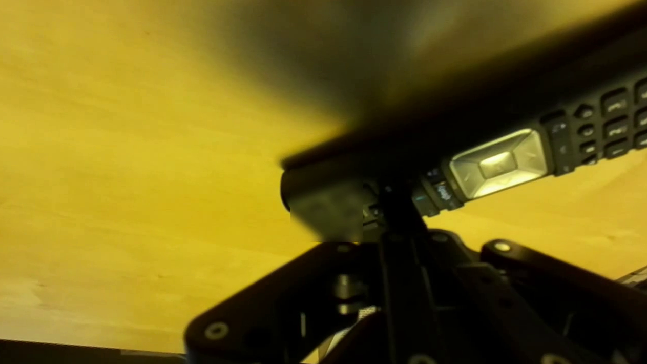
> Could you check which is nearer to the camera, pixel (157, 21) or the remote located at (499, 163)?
That would be pixel (157, 21).
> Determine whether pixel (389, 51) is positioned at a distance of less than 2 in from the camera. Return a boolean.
False
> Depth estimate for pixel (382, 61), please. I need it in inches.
It's about 5.6 in away.
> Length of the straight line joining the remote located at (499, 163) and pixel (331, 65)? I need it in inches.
Roughly 3.0 in in a straight line.
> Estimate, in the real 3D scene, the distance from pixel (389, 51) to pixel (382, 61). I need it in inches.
My estimate is 0.2 in.
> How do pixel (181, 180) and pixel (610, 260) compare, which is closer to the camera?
Pixel (181, 180).
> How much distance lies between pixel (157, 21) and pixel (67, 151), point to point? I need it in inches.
They're about 3.7 in apart.
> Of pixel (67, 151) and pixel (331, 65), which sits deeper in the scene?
pixel (67, 151)
